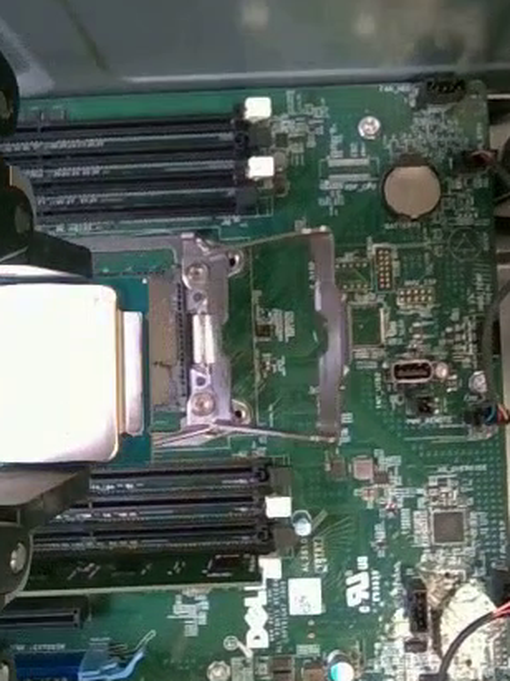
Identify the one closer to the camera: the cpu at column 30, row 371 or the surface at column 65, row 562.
cpu at column 30, row 371
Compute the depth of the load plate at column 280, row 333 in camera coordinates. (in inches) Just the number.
9.4
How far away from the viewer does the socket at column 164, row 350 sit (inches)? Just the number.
9.1
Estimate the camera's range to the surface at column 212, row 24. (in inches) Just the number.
7.6
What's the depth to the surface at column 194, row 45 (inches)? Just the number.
8.2
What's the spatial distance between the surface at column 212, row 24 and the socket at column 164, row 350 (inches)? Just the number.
4.2
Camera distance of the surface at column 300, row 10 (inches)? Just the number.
7.4
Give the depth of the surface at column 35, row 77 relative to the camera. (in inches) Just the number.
9.0
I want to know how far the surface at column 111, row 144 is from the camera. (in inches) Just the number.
9.4
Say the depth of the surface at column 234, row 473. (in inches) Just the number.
9.2
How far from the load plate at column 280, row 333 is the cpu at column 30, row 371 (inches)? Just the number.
4.5
